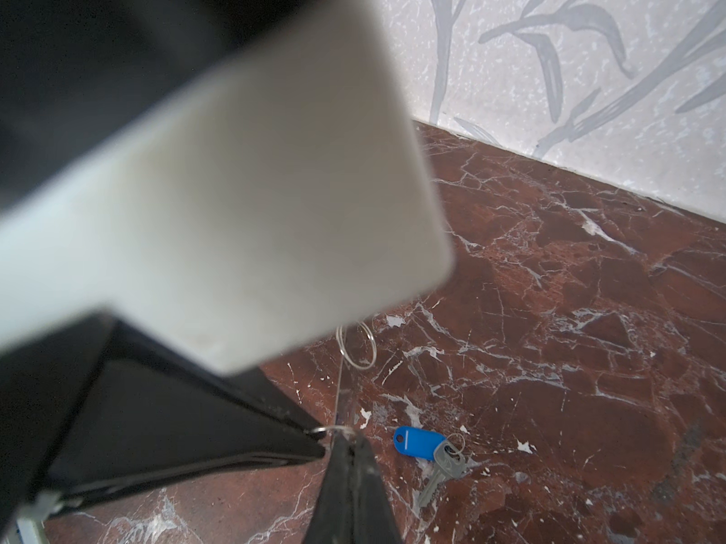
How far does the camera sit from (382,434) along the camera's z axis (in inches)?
11.00

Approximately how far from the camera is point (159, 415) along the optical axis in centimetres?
6.4

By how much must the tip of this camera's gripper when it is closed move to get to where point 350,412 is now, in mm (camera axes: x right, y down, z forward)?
(-7, 74, 197)

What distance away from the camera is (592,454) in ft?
0.878

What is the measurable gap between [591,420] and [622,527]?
2.79 inches

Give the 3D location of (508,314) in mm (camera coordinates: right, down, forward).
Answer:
(160, 45, 348)

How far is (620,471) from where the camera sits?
0.854 ft

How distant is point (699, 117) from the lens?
40.6 centimetres

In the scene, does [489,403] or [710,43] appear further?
[710,43]

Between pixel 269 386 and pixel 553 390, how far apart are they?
0.987ft

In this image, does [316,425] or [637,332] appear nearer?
[316,425]

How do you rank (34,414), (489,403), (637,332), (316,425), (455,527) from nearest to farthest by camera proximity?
(34,414) < (316,425) < (455,527) < (489,403) < (637,332)

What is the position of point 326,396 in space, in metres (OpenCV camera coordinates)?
(-0.037, 0.115, 0.300)

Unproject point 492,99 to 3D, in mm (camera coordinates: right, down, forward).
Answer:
(221, -277, 539)

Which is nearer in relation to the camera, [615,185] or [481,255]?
[481,255]

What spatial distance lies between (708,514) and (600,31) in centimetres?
49.5

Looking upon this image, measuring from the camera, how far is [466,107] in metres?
0.575

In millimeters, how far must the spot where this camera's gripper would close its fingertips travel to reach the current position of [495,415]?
242

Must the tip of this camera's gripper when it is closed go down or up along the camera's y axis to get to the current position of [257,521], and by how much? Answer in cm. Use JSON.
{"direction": "down", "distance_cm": 13.8}

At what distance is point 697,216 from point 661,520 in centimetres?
37.0

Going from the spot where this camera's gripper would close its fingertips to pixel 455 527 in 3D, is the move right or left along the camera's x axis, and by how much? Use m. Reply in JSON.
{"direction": "right", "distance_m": 0.077}

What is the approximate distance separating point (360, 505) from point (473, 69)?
62.2 cm

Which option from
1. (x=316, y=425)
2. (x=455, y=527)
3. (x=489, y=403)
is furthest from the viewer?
(x=489, y=403)

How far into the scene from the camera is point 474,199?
18.23 inches

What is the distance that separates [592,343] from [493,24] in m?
0.449

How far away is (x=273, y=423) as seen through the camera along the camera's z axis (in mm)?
91

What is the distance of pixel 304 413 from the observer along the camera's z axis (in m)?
0.104
